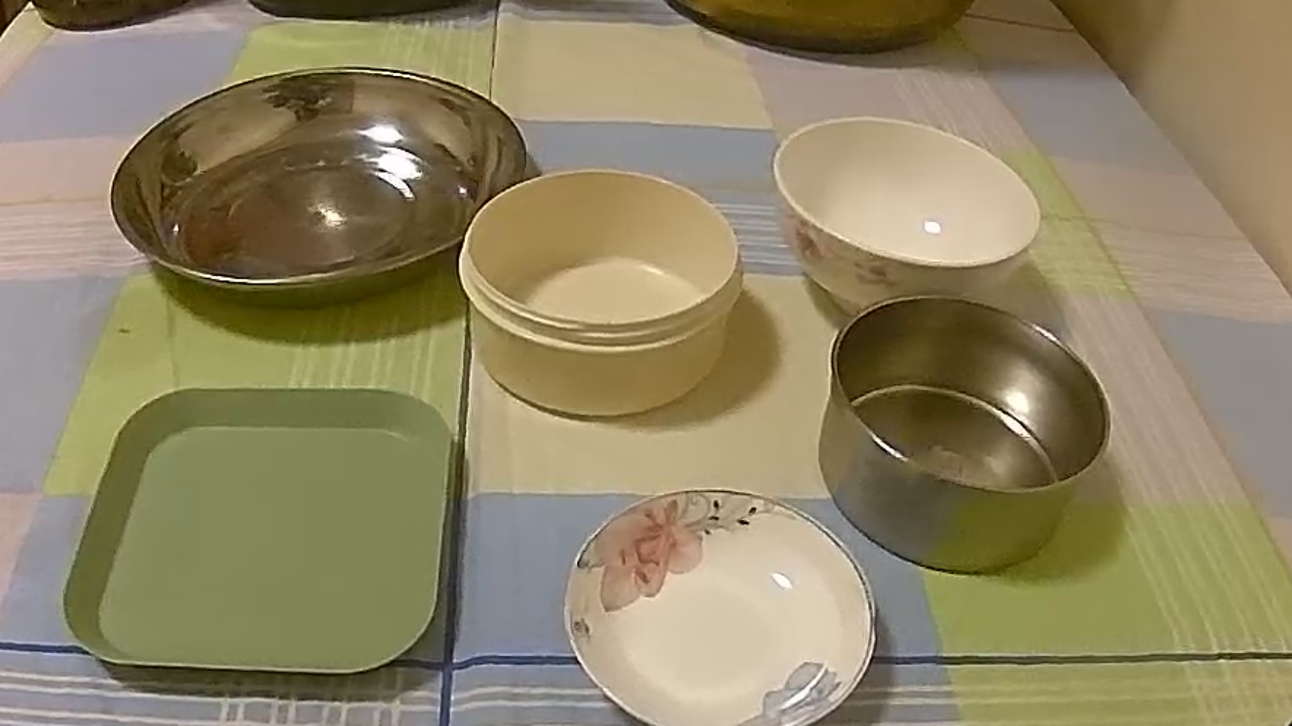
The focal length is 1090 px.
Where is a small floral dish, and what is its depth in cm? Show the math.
Position in the image: (722, 608)
Opposite edges: (566, 617), (874, 617)
Size in pixels = 874 - 566 = 308 px
Real size ~ 10.4 cm
Distance = focal length * real size / size in pixels = 1090 * 10.4 / 308 = 36.8 cm
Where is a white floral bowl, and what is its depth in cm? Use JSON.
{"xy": [905, 211], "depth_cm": 50.6}
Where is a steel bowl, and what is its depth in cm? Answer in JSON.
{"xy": [963, 430], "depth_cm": 45.5}
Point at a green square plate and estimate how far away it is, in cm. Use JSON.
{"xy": [266, 532], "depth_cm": 39.8}
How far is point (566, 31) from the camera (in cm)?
69.8
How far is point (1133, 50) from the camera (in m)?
0.73
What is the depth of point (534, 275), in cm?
49.5
